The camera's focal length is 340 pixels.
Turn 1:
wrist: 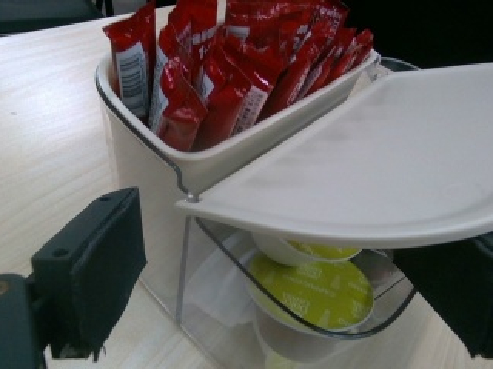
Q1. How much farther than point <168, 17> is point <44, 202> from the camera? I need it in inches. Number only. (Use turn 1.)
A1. 4.2

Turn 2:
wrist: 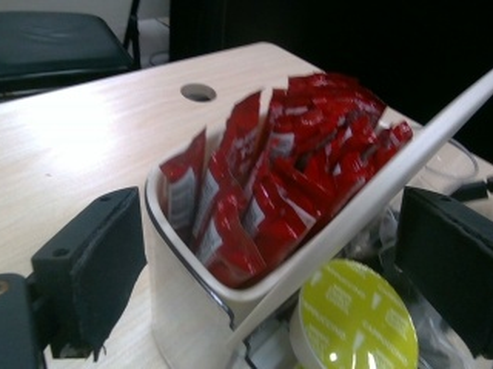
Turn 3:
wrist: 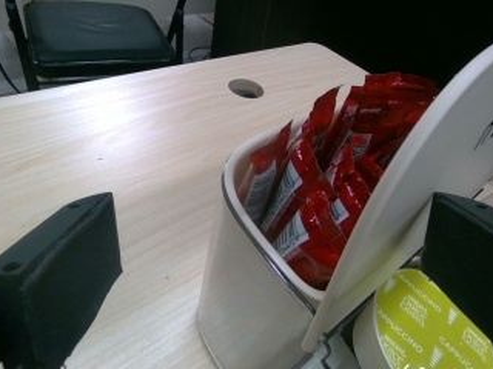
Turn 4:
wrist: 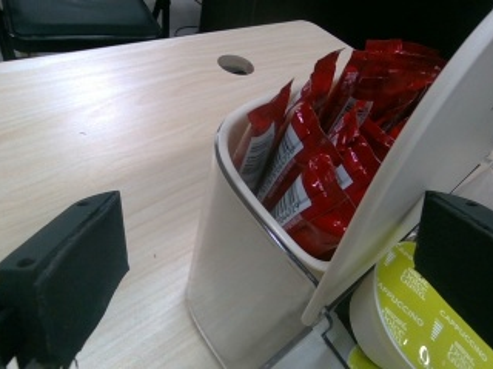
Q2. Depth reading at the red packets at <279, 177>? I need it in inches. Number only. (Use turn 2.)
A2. 5.2

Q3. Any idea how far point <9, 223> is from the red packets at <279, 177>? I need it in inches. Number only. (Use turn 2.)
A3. 9.4

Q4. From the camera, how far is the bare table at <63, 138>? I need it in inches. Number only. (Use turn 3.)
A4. 12.5

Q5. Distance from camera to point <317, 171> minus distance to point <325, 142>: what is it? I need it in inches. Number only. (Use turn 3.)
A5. -2.2

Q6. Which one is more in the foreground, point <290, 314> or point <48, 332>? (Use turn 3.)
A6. point <48, 332>

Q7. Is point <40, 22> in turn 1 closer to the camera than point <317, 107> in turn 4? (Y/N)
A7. N

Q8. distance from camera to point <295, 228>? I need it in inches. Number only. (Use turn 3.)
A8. 4.4

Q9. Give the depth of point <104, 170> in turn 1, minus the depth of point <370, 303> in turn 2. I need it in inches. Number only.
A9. 5.0

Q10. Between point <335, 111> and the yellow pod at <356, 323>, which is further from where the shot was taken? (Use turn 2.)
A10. point <335, 111>

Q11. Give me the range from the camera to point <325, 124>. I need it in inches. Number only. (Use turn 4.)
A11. 6.5

